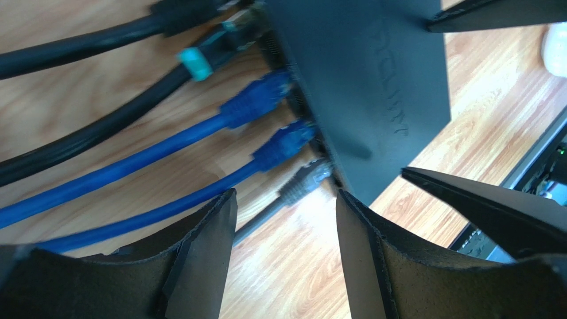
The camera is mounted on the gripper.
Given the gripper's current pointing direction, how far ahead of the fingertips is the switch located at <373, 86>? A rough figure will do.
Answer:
Still 5 centimeters.
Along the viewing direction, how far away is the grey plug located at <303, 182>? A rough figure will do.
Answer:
Its depth is about 16 centimeters.
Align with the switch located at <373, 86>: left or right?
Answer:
Right, I think.
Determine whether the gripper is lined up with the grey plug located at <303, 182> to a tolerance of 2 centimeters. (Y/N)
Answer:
Y
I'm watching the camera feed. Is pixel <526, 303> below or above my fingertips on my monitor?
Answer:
In the shot, pixel <526, 303> is below the fingertips.
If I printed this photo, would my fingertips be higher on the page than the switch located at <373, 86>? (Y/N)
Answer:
N.
